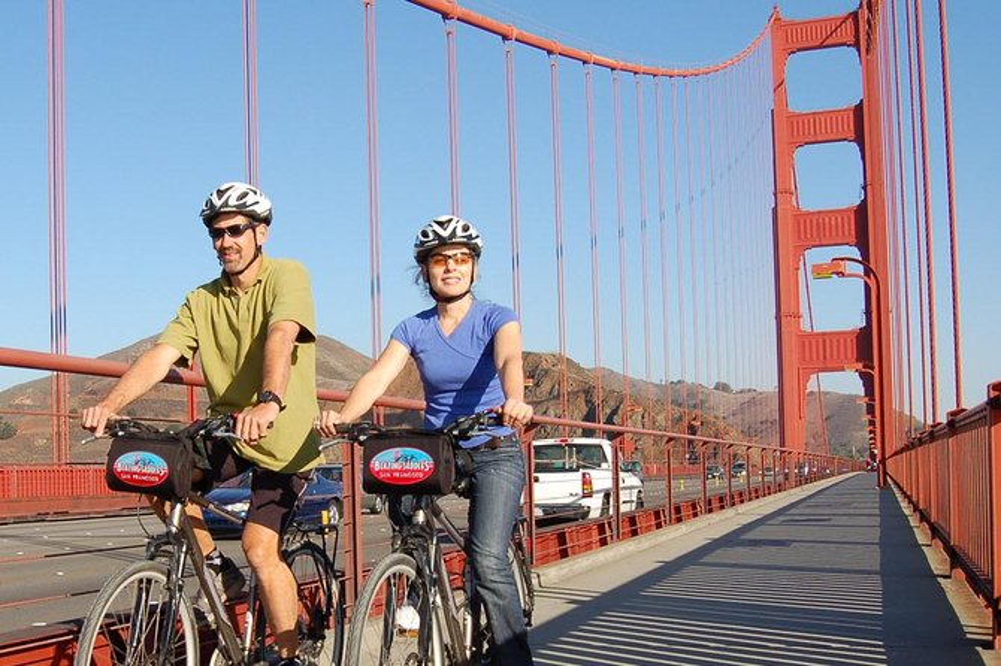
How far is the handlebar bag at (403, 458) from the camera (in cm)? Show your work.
Edges: (362, 462), (455, 462)
Physical size ~ 25.9 cm
Size in the image = 455 - 362 = 93 px
Focal length ~ 1410 px
Depth = focal length * physical size / size in the image = 1410 * 25.9 / 93 = 392.7 cm
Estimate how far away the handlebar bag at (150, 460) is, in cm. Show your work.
Edges: (106, 464), (195, 464)
Physical size ~ 22.6 cm
Size in the image = 195 - 106 = 89 px
Depth = focal length * physical size / size in the image = 1410 * 22.6 / 89 = 358.0 cm
